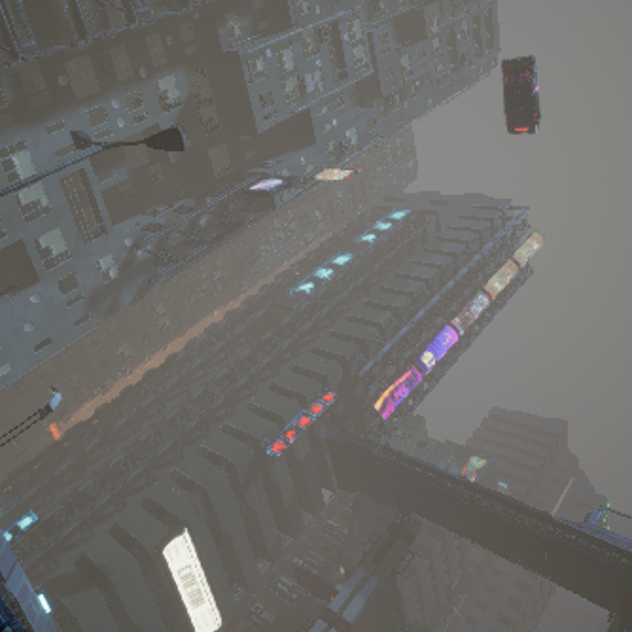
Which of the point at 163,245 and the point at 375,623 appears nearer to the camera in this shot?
the point at 163,245

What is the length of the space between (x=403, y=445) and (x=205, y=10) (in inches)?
2249

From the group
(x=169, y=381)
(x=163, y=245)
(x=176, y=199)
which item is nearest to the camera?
(x=163, y=245)

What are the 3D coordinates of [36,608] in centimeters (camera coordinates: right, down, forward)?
(-1116, 1155, 2400)

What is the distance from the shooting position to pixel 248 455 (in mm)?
49332

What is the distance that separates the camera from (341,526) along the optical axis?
70.6 metres

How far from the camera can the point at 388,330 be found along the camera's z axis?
62269 millimetres

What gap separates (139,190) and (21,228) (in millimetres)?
12538

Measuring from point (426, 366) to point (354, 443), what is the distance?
14.6 m

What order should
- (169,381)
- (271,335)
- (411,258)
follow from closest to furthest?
(169,381)
(271,335)
(411,258)

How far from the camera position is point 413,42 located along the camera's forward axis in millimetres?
60217

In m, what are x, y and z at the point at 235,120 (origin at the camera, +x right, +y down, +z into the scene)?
(-5.92, -14.48, 42.95)

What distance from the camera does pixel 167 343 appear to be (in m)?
75.7

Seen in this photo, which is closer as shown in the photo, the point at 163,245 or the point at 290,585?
the point at 163,245

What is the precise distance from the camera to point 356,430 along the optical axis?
2498 inches

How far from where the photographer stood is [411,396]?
216ft

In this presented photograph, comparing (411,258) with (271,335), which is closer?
(271,335)

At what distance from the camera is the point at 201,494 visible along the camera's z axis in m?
47.7

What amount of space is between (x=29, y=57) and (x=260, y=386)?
3506cm

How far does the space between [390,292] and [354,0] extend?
1174 inches

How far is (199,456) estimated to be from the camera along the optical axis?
162 ft

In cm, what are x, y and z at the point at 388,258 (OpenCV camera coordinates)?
(742, -653, 6751)

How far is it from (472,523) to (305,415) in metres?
14.2
